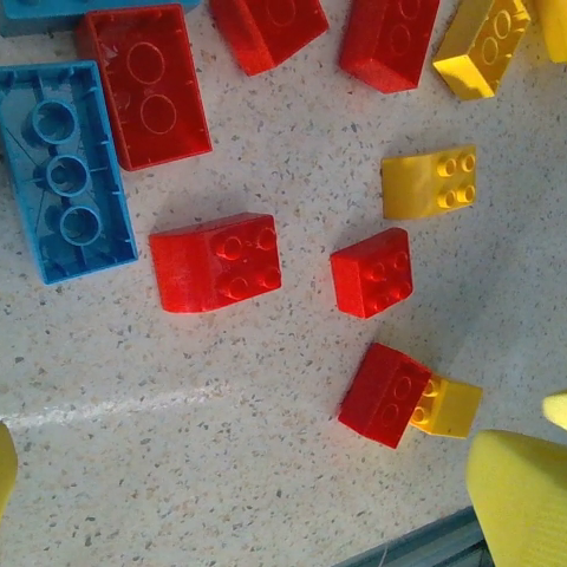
how long is the red lego at (213,265) actually, not in the image
Roughly is fine. 2 inches
Which of the small yellow lego at (430,183) or the red lego at (213,265) is the shorter distance from the camera? the red lego
Across, is the small yellow lego at (430,183) bigger than 0.6 inches? (yes/no) yes
Say the depth of the blue lego at (47,106). Roughly is fine. 5 inches
